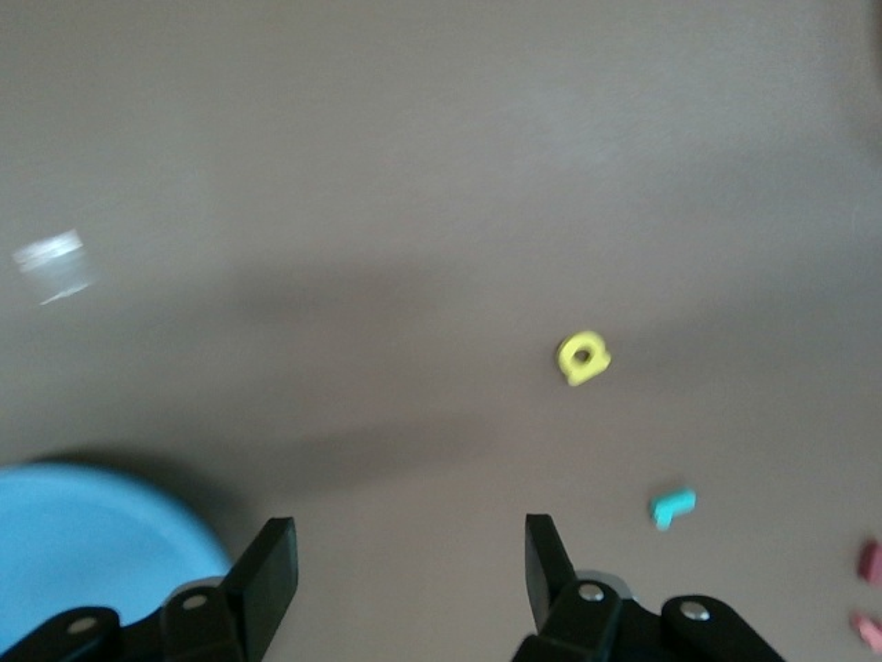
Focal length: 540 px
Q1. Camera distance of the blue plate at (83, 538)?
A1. Roughly 314 mm

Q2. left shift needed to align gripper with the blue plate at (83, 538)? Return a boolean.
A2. True

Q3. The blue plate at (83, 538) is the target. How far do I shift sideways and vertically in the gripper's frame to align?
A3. Left: 204 mm and down: 70 mm

